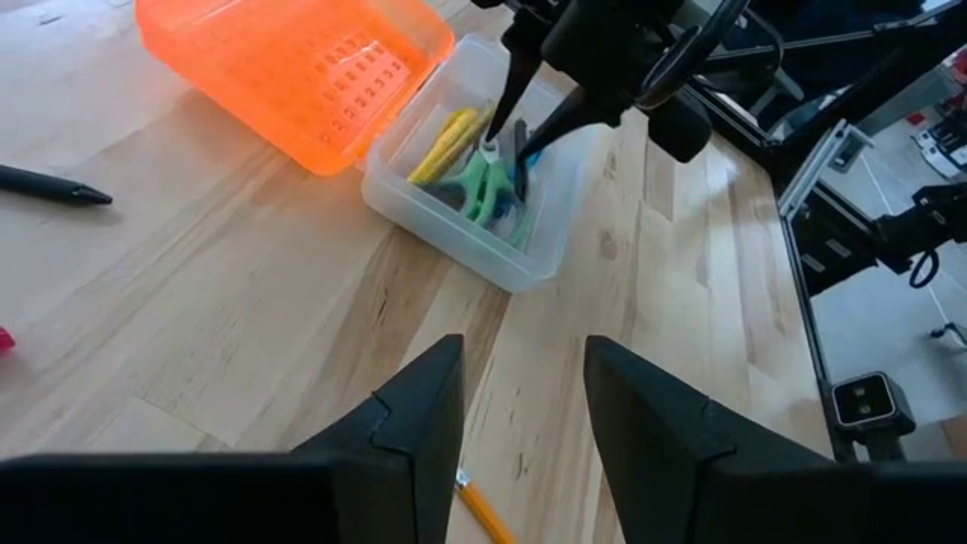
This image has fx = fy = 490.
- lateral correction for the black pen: 8 in left
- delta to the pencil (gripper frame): 1 in left, 5 in down, 3 in forward
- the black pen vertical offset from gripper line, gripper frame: 1 in up
